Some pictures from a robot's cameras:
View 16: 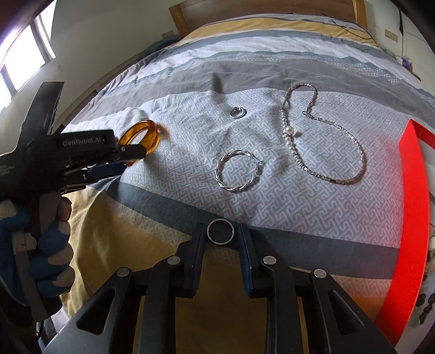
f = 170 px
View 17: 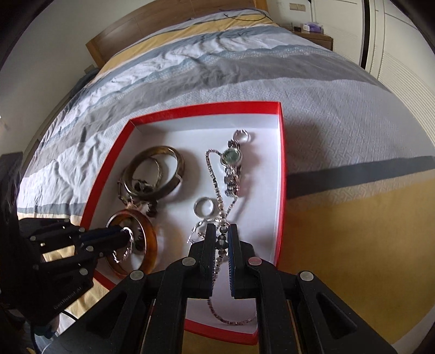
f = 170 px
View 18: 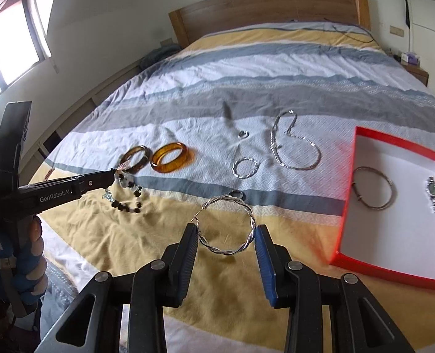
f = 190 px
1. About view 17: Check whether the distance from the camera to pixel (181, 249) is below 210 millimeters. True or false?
true
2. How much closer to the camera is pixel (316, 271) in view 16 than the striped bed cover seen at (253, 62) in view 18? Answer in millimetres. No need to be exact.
600 millimeters
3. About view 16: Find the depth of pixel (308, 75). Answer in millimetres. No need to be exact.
197 millimeters
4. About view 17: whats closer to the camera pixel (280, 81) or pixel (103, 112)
pixel (280, 81)
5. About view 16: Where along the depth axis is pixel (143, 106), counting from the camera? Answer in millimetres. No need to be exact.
274 millimeters
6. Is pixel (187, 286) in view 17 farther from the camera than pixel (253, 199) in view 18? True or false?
false
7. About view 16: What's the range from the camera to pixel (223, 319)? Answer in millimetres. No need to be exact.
79 millimeters
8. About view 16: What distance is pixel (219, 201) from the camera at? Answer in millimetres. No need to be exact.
126 millimeters
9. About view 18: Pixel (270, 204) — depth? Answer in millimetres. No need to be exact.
228 millimeters
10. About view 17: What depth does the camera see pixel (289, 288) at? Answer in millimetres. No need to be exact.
62 millimeters
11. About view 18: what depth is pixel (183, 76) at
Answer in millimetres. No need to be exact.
760 millimeters
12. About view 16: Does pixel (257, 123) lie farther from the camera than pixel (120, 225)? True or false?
true
